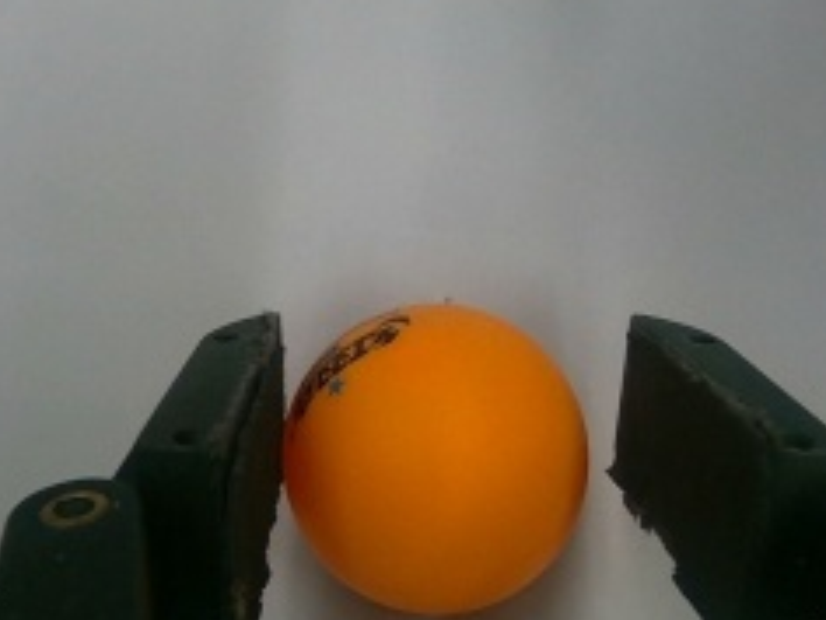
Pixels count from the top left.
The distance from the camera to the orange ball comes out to 2.9 in.
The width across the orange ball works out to 1.3 in.
